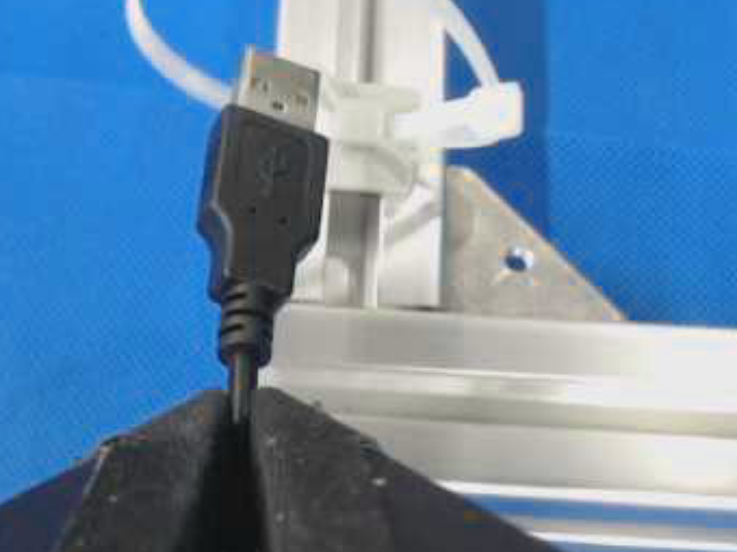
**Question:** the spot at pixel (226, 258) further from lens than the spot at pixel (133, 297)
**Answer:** No.

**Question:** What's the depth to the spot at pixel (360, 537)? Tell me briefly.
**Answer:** Roughly 9.6 cm from the viewpoint.

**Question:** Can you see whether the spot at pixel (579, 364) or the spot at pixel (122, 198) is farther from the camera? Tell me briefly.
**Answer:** That's the spot at pixel (122, 198).

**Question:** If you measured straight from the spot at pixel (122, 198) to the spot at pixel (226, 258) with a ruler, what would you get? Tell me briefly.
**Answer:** I get 10.3 cm.

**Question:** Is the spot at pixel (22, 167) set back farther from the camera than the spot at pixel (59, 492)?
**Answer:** Yes.

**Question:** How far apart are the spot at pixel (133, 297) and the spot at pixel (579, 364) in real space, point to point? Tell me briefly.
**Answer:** Looks like 8.2 cm.

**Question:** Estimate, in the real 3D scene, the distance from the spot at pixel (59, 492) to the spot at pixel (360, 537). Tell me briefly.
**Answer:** It comes to 2.7 cm.

